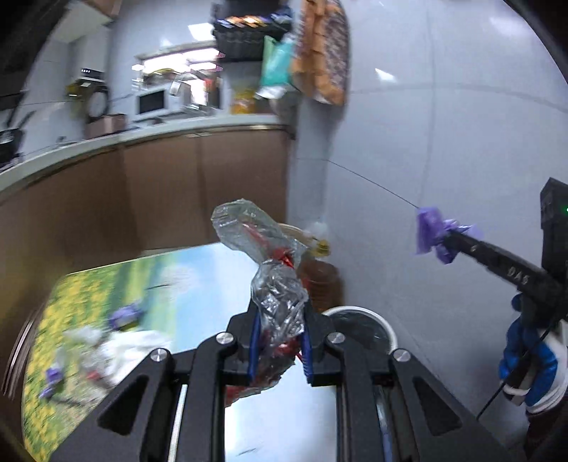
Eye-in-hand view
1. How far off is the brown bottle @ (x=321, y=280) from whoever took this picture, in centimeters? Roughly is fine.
81
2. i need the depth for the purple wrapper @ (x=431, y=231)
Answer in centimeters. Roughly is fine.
16
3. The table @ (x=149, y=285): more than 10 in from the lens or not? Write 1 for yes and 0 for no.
1
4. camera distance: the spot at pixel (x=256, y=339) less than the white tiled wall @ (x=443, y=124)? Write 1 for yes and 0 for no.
1
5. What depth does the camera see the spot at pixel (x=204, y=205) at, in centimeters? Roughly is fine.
113
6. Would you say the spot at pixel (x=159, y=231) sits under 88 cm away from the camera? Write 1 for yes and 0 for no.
0
